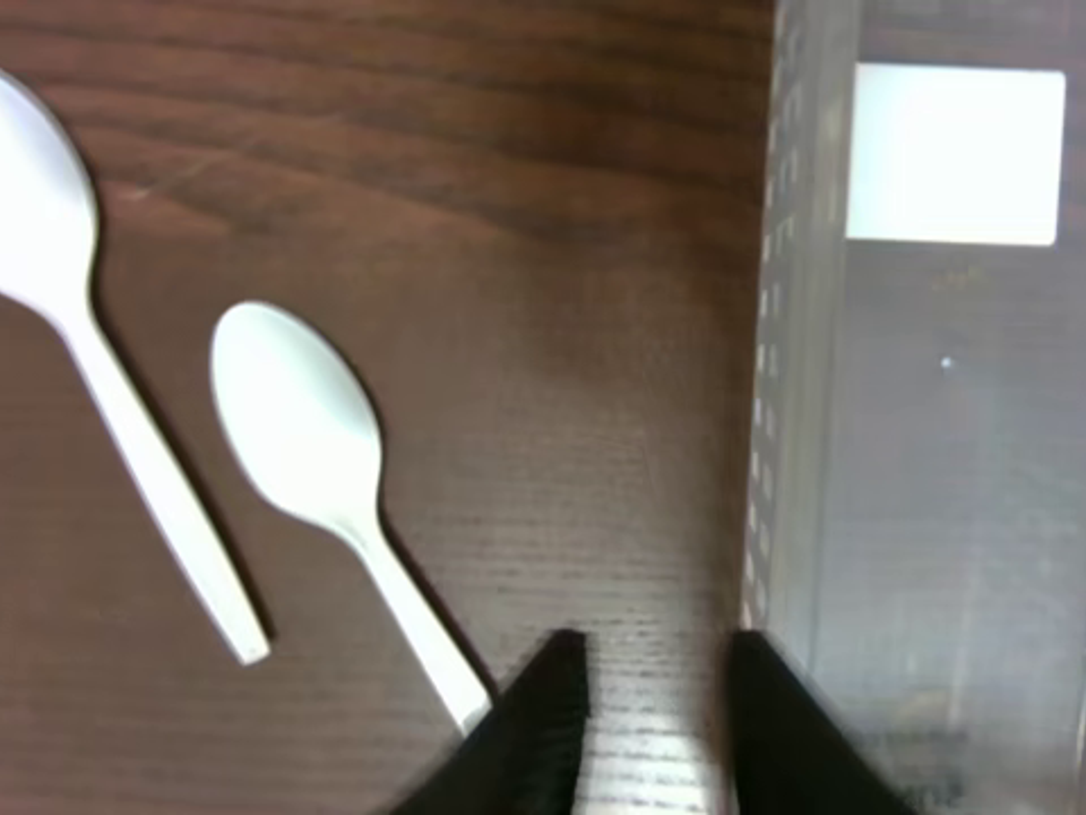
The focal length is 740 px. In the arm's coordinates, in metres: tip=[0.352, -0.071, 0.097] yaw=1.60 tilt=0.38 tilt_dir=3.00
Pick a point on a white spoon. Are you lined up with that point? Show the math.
White spoon: pixel (12, 195)
Where the gripper would land: (619, 498)
Gap right in the picture ~ -0.154 m
Gap up in the picture ~ 0.078 m
Picture right, in the arm's axes = (cos(yaw), sin(yaw)) = (cos(1.60), sin(1.60)) = (-0.029, 1.000)
Picture up, in the arm's axes = (-sin(yaw), cos(yaw)) = (-1.000, -0.029)
Move = gap right * picture right + gap up * picture up = -0.154 * (-0.029, 1.000) + 0.078 * (-1.000, -0.029) = (-0.074, -0.156) m
Target = tip + move = (0.352, -0.071) + (-0.074, -0.156) = (0.278, -0.227) m
Length of the move = sqrt((-0.074)**2 + (-0.156)**2) = 0.173 m
Lined up (within 0.02 m)? 0.173 >= 0.02, so no
